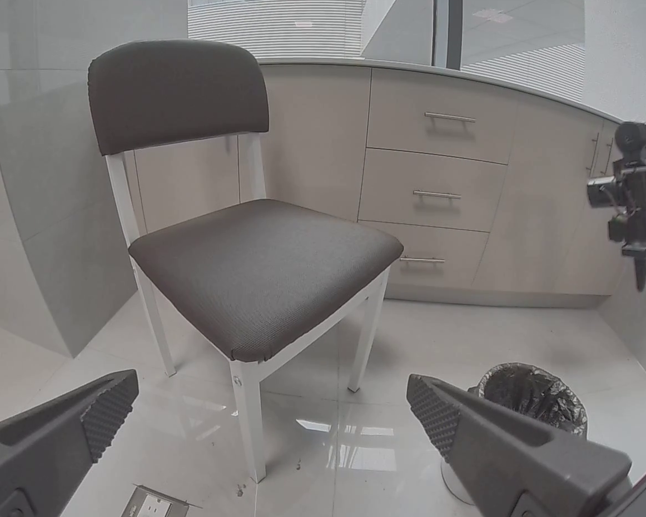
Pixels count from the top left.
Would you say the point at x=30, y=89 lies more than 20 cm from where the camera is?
yes
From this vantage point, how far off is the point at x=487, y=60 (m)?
1.028 m
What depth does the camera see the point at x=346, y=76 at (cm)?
69.1 cm
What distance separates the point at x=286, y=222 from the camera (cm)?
54.6 cm
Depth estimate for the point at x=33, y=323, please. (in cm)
57.2 cm
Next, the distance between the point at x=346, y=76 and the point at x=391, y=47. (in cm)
62.0 cm
